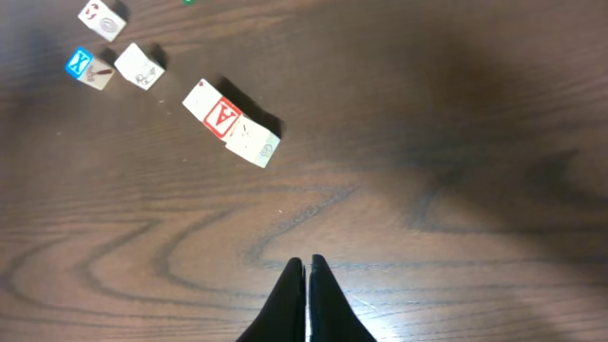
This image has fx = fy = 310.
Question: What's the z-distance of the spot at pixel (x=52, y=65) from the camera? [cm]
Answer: 38.6 cm

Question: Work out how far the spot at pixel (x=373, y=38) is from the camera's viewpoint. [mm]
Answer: 278 mm

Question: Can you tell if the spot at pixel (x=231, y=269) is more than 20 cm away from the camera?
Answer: yes

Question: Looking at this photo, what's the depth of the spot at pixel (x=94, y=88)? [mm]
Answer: 359 mm

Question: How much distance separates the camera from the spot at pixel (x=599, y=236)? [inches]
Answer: 8.2 in

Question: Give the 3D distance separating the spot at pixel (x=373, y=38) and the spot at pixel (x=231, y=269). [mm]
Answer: 244 mm

